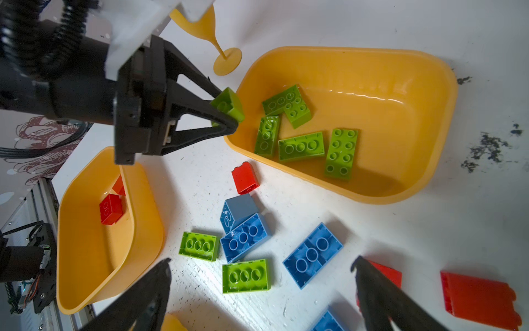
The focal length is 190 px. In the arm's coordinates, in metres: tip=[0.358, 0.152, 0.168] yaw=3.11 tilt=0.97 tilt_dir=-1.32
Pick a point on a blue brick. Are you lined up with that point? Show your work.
Blue brick: at (320, 246)
Going straight down, the gripper lands at: (307, 263)
Gap right in the image ≈ 0.017 m
Gap up in the image ≈ 0.016 m
Image right, in the arm's axes = (cos(yaw), sin(yaw)) = (cos(3.11), sin(3.11)) = (-1.000, 0.032)
Image up, in the arm's axes = (-sin(yaw), cos(yaw)) = (-0.032, -1.000)
Move = gap right × image right + gap up × image up = 0.017 × (-1.000, 0.032) + 0.016 × (-0.032, -1.000) = (-0.018, -0.015) m
Goal = tip + move = (0.358, 0.152) + (-0.018, -0.015) = (0.340, 0.137) m
Distance to move = √((-0.018)² + (-0.015)²) = 0.023 m
Lined up (within 0.02 m)? 0.023 ≥ 0.02, so no
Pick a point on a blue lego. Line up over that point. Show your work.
Blue lego: at (239, 208)
Going straight down, the gripper lands at: (307, 263)
Gap right in the image ≈ -0.082 m
Gap up in the image ≈ 0.061 m
Image right, in the arm's axes = (cos(yaw), sin(yaw)) = (cos(3.11), sin(3.11)) = (-1.000, 0.032)
Image up, in the arm's axes = (-sin(yaw), cos(yaw)) = (-0.032, -1.000)
Move = gap right × image right + gap up × image up = -0.082 × (-1.000, 0.032) + 0.061 × (-0.032, -1.000) = (0.080, -0.064) m
Goal = tip + move = (0.358, 0.152) + (0.080, -0.064) = (0.438, 0.088) m
Distance to move = √(0.080² + (-0.064)²) = 0.102 m
Lined up before the move (within 0.02 m)? 0.102 ≥ 0.02, so no
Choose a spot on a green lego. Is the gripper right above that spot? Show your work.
Green lego: at (245, 276)
Going straight down, the gripper lands at: (307, 263)
Gap right in the image ≈ -0.084 m
Gap up in the image ≈ -0.015 m
Image right, in the arm's axes = (cos(yaw), sin(yaw)) = (cos(3.11), sin(3.11)) = (-1.000, 0.032)
Image up, in the arm's axes = (-sin(yaw), cos(yaw)) = (-0.032, -1.000)
Move = gap right × image right + gap up × image up = -0.084 × (-1.000, 0.032) + (-0.015) × (-0.032, -1.000) = (0.084, 0.012) m
Goal = tip + move = (0.358, 0.152) + (0.084, 0.012) = (0.442, 0.164) m
Distance to move = √(0.084² + 0.012²) = 0.085 m
Lined up (within 0.02 m)? 0.085 ≥ 0.02, so no
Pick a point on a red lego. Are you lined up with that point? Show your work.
Red lego: at (243, 174)
Going straight down, the gripper lands at: (307, 263)
Gap right in the image ≈ -0.085 m
Gap up in the image ≈ 0.113 m
Image right, in the arm's axes = (cos(yaw), sin(yaw)) = (cos(3.11), sin(3.11)) = (-1.000, 0.032)
Image up, in the arm's axes = (-sin(yaw), cos(yaw)) = (-0.032, -1.000)
Move = gap right × image right + gap up × image up = -0.085 × (-1.000, 0.032) + 0.113 × (-0.032, -1.000) = (0.081, -0.116) m
Goal = tip + move = (0.358, 0.152) + (0.081, -0.116) = (0.439, 0.036) m
Distance to move = √(0.081² + (-0.116)²) = 0.141 m
Lined up (within 0.02 m)? 0.141 ≥ 0.02, so no
